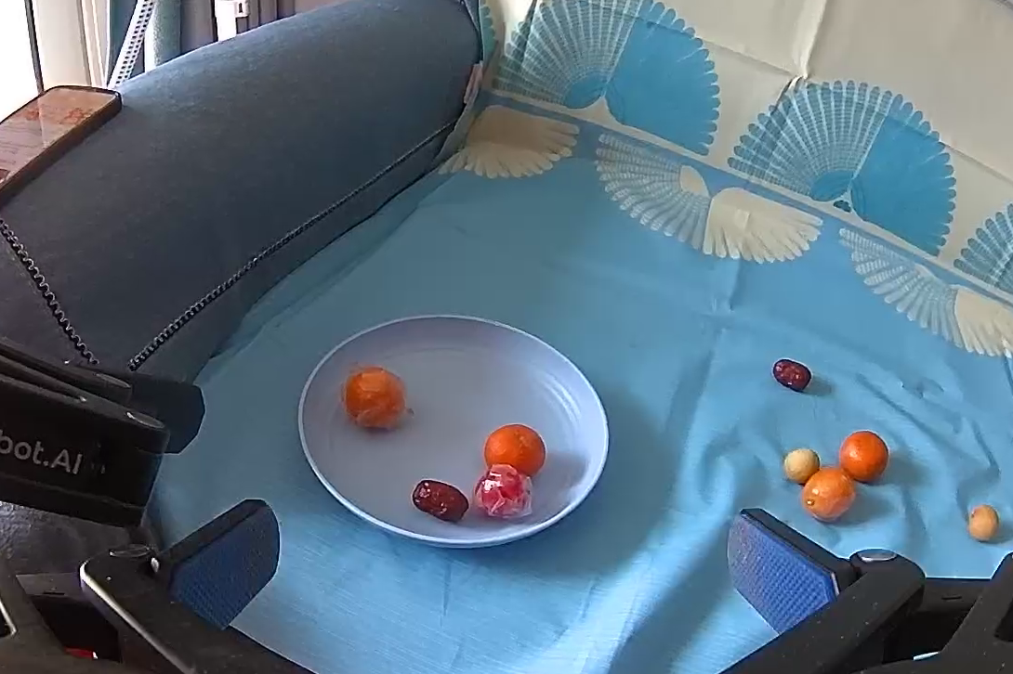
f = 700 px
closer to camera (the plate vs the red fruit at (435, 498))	The red fruit.
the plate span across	0.194 metres.
